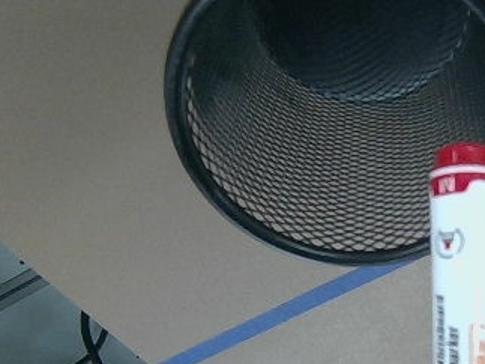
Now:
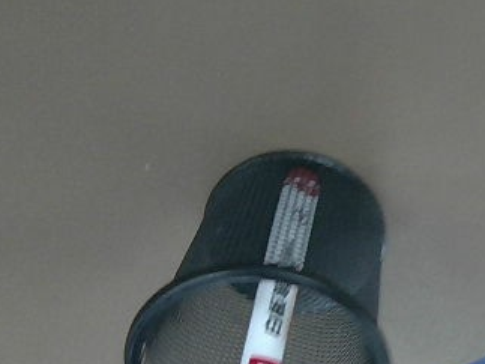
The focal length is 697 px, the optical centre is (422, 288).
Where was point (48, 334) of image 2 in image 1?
[60, 123]
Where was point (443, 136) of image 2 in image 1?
out of view
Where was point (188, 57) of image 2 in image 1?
out of view
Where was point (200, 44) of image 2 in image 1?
out of view
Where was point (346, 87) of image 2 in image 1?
out of view
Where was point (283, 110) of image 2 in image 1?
out of view
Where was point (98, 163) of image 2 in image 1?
out of view
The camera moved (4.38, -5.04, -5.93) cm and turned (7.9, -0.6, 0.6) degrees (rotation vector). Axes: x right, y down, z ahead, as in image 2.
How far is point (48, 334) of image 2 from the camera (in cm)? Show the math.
Match in image 1: (60, 123)
Lens distortion: small
With the camera's turn undone = (60, 123) rotated by (-7.9, 0.6, -0.6) degrees = (76, 226)
Disparity in y = 226 - 334 = -108 px
Pixels from centre = 226 - 288 = -62 px
Depth = (focal length × move down - pixels from centre × move ahead) / disparity = (697 × (-5.04) - (-62) × (-5.93)) / (-108) = (-3512.88 - 367.66) / (-108) = -3880.54 / (-108) = 35.9 cm
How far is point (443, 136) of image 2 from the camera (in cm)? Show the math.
Match in image 1: out of view, so can't triangulate
Depth ≈ 30.5 cm
